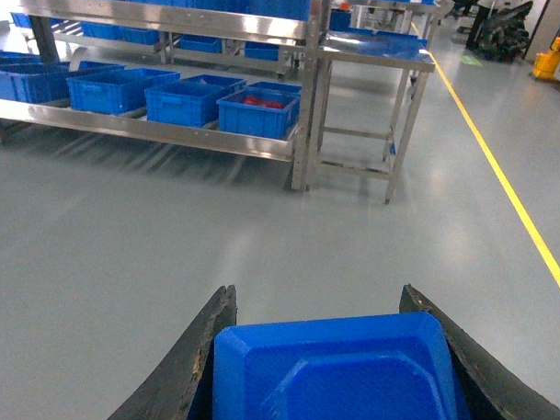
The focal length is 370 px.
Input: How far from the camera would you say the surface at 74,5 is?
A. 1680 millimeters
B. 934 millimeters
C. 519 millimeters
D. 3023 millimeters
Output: A.
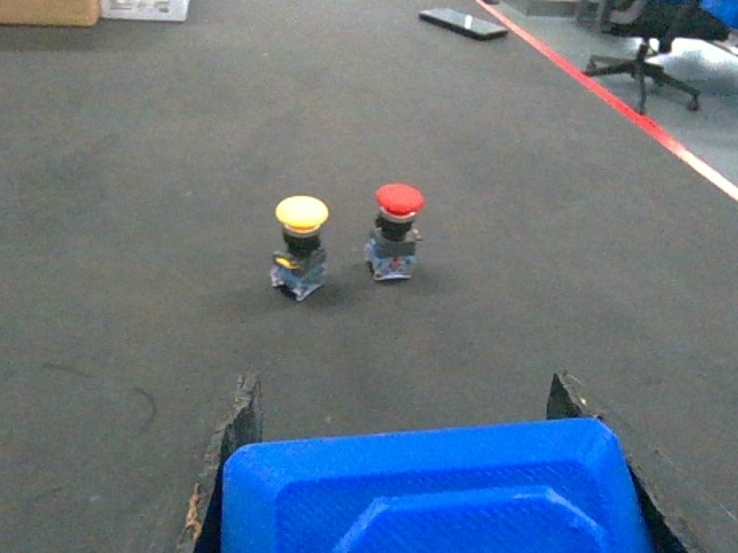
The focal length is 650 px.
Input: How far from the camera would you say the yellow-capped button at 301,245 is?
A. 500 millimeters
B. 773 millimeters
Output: A.
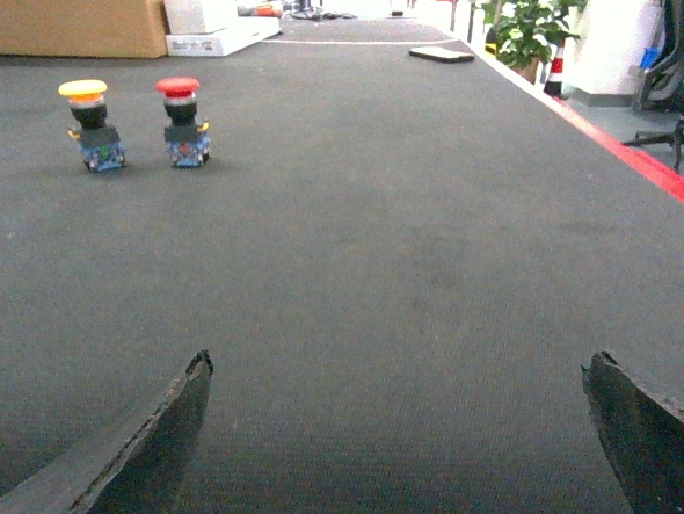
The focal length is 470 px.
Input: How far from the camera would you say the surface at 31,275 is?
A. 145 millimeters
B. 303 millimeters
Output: B.
